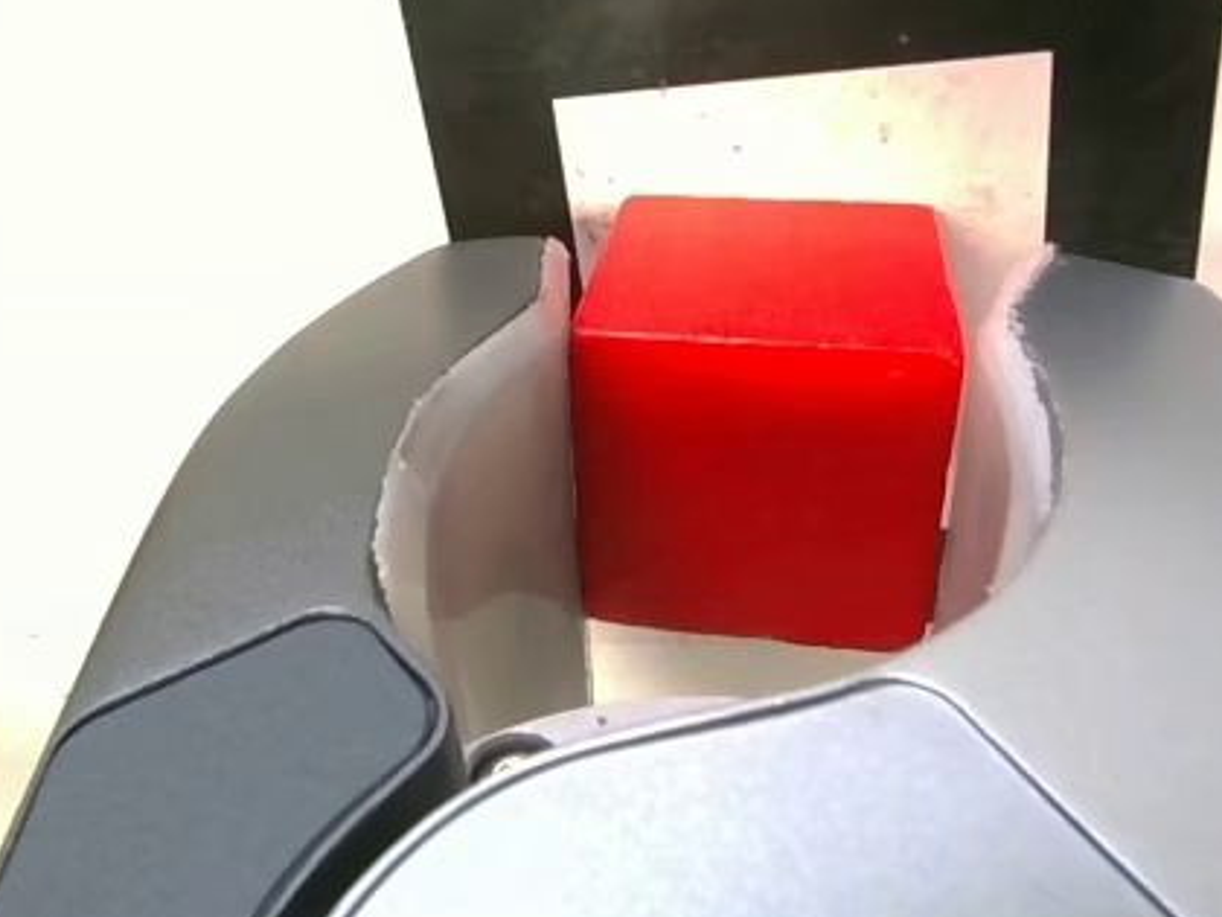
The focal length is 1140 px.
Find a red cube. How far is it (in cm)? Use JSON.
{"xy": [766, 376], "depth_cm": 11.3}
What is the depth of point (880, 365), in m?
0.11
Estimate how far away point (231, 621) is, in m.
0.07
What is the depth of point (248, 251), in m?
0.17
